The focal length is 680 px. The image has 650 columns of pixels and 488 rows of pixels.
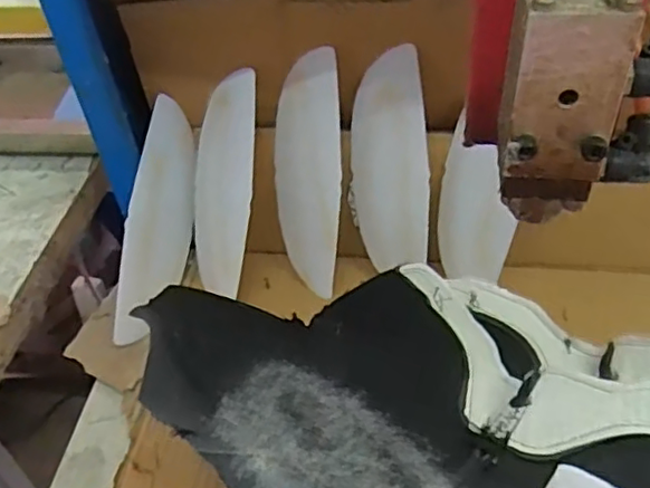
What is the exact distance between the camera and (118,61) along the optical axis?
55.5 cm

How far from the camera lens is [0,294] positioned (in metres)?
0.60

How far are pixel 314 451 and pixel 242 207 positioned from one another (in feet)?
0.99

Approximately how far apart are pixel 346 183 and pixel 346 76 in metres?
0.09

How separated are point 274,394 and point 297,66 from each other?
31.7 centimetres

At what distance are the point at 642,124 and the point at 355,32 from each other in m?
0.33

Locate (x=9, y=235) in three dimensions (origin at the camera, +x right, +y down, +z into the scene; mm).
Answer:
(-308, -9, 657)

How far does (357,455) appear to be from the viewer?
338 millimetres

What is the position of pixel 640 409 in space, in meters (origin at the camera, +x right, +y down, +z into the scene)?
(0.156, 0.082, 0.341)

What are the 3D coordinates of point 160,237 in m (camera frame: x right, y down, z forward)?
(-0.150, -0.006, 0.617)

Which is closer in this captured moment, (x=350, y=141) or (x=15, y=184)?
(x=350, y=141)

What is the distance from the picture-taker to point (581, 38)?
210 millimetres

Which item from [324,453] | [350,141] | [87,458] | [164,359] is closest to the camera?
[324,453]

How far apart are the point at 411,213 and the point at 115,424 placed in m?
0.31

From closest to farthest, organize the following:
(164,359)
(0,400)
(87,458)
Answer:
1. (164,359)
2. (87,458)
3. (0,400)

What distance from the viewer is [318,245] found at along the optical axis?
61.5 cm

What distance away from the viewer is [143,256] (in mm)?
606

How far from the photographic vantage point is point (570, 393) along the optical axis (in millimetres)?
358

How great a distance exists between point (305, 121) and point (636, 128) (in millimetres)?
366

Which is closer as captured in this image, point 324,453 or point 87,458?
point 324,453

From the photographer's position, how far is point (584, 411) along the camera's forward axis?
34.8 centimetres

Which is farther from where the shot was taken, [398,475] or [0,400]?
[0,400]

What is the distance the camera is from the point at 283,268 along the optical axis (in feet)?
2.14
